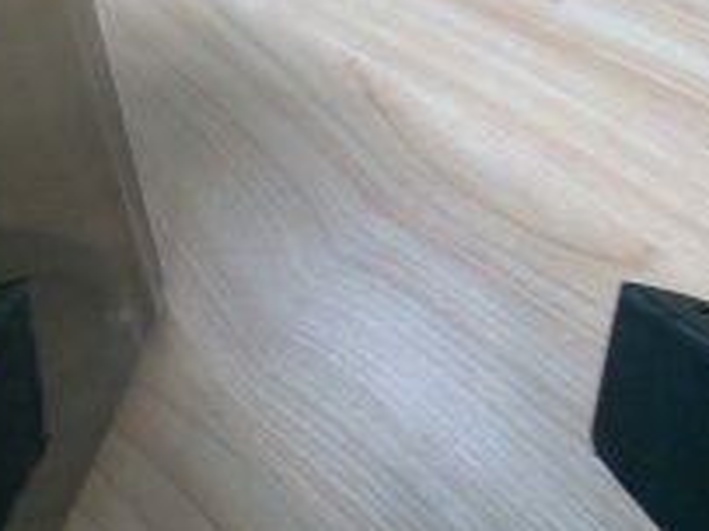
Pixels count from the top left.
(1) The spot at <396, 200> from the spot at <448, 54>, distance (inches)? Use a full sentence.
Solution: Measured point to point, the spot at <396, 200> and the spot at <448, 54> are 2.2 inches apart.
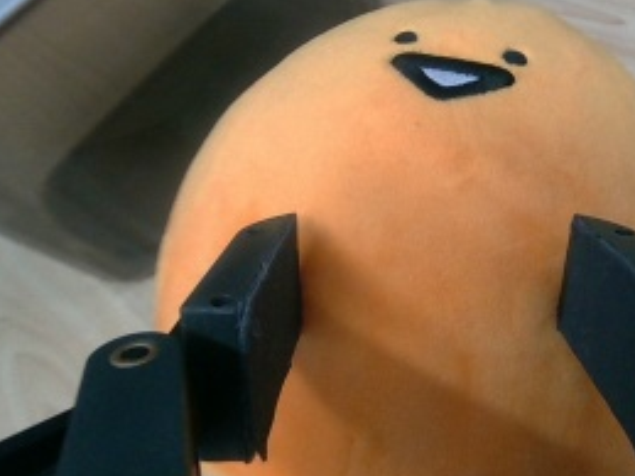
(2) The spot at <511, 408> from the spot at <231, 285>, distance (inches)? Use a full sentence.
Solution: Measured point to point, the spot at <511, 408> and the spot at <231, 285> are 2.2 inches apart.
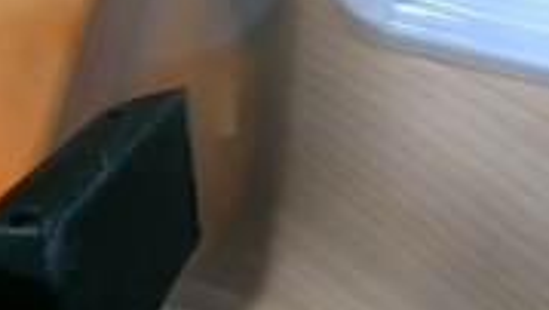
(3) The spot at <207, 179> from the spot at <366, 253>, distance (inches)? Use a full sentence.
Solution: Measured point to point, the spot at <207, 179> and the spot at <366, 253> are 2.4 inches apart.
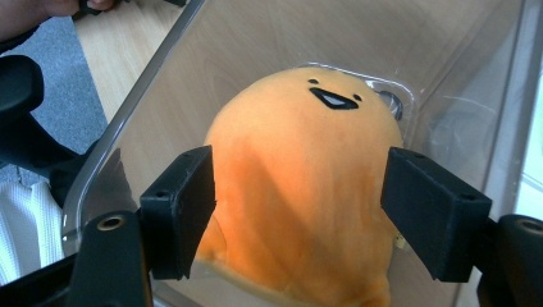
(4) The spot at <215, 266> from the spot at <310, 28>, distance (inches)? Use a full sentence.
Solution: Measured point to point, the spot at <215, 266> and the spot at <310, 28> are 10.5 inches apart.
